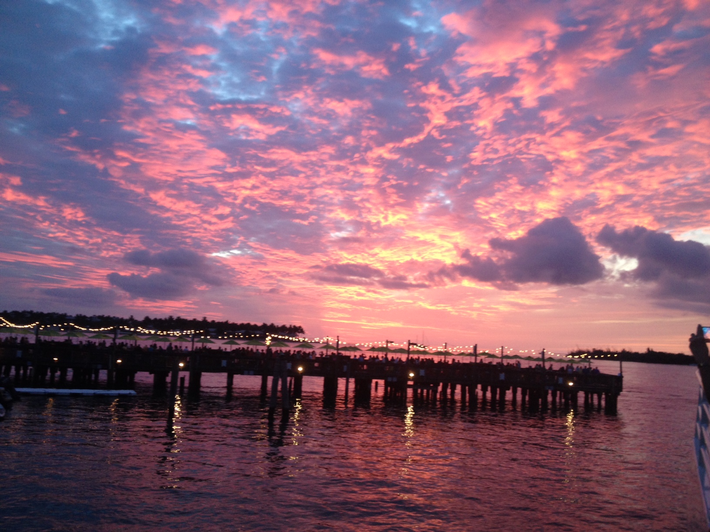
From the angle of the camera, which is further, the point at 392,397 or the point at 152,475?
the point at 392,397

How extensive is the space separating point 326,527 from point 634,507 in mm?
12941

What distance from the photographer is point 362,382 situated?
51.8m

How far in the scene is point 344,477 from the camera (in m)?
22.4

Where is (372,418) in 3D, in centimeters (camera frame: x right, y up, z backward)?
(135, -1197, -4006)

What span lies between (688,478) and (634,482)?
399 centimetres

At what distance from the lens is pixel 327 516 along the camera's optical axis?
17.6m

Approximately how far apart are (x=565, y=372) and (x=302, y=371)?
88.2 feet

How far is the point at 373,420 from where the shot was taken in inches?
1544

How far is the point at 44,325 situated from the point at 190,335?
758 inches

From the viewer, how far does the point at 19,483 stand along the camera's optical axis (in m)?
18.9

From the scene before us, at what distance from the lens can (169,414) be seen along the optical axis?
32812 millimetres

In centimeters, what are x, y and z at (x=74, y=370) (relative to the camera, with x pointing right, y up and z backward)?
(-2654, -990, -4831)

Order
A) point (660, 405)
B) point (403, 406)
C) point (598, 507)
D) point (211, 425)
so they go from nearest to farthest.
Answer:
point (598, 507) < point (211, 425) < point (403, 406) < point (660, 405)

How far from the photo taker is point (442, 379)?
49.6 m

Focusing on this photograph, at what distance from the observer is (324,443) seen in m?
29.0

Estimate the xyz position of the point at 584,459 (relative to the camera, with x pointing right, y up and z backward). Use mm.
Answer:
(13094, -11034, -29125)

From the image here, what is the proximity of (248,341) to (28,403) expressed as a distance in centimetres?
2334

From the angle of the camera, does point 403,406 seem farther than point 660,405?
No

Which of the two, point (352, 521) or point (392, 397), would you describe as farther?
point (392, 397)

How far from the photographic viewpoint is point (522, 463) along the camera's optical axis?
1062 inches

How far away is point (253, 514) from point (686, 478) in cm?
2262

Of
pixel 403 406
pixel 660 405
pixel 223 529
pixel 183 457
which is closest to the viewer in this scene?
pixel 223 529
